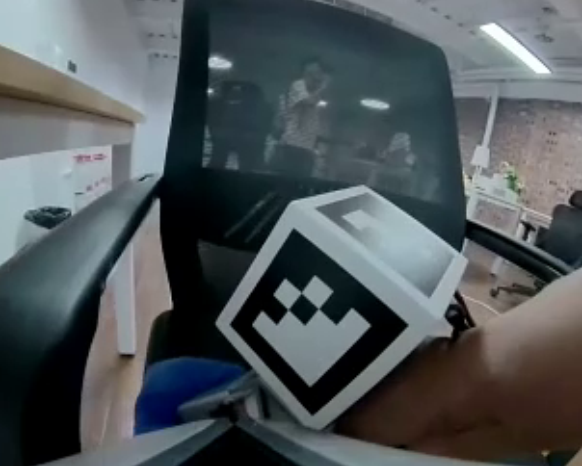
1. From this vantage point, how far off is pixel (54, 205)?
154.4 cm
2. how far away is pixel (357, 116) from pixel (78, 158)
265.8 cm
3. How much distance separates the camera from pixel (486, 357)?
9.9 cm
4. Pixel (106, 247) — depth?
11.3 cm
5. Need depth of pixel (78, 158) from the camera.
217.4 cm
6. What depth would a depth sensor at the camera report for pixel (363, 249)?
9.8 cm
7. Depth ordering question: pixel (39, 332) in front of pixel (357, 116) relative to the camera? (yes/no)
yes
